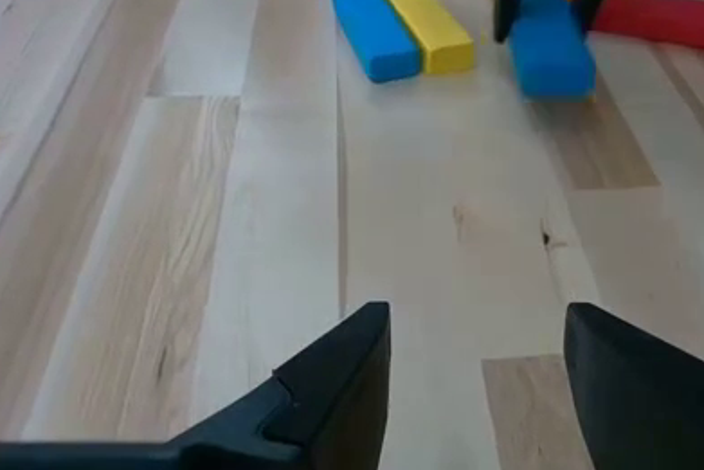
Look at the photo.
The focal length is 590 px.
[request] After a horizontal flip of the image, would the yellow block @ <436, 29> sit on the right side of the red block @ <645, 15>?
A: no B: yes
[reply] B
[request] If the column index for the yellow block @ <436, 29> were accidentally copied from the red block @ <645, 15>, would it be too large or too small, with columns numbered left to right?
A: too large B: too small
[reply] A
